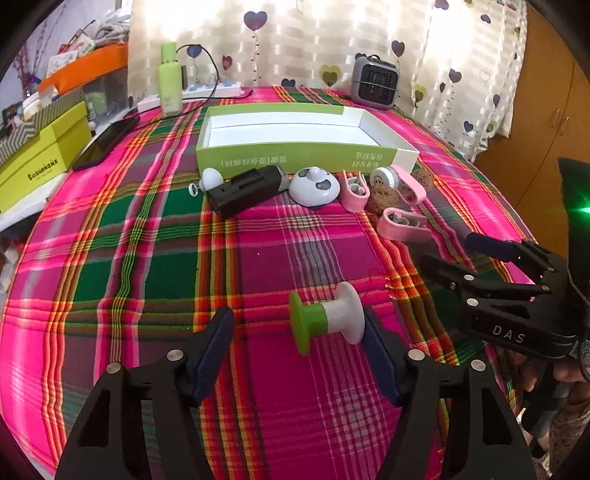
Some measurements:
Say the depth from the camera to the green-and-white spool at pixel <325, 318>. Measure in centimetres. 10.1 centimeters
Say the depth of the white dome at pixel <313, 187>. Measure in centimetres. 17.8 centimeters
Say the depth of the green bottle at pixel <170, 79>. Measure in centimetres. 27.3 centimeters
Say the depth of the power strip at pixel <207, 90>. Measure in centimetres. 37.8 centimeters
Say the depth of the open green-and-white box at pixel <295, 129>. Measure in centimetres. 28.6 centimeters
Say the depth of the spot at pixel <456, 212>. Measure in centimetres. 21.3 centimeters
